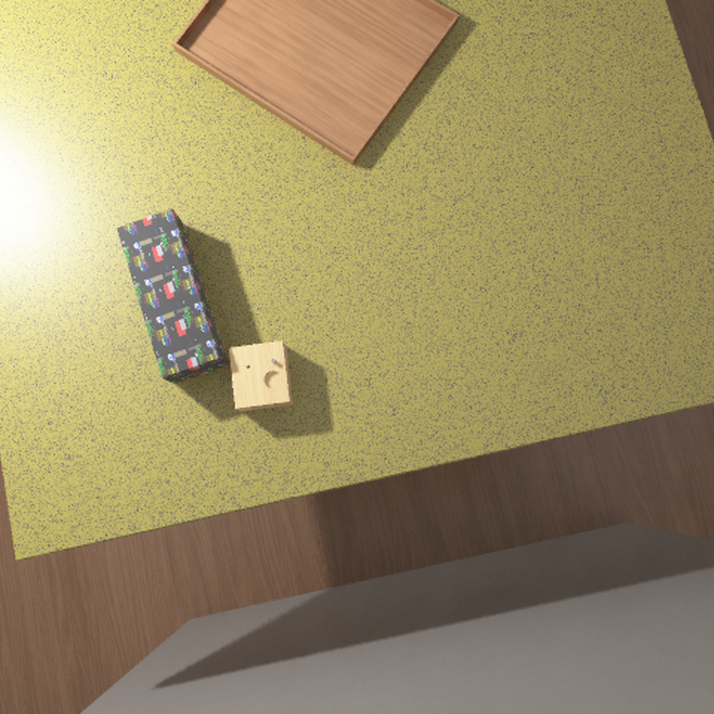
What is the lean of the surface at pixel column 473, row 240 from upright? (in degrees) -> 90 deg
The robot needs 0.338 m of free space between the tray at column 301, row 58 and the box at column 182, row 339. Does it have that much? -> No
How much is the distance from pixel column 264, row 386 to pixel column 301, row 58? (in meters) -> 0.460 m
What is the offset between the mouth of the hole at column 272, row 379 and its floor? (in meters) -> 0.005 m
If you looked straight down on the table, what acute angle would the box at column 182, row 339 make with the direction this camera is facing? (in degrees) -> 16 deg
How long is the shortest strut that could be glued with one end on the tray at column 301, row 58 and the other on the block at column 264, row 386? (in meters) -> 0.260 m
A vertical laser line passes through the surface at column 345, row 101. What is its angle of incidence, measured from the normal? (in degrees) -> 0 deg
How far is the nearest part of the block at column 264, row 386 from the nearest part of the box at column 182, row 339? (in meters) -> 0.009 m
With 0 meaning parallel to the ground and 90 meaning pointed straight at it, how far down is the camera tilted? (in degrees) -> 81 deg
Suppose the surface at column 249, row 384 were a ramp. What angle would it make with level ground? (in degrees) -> 0 deg
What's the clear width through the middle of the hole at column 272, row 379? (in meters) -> 0.022 m
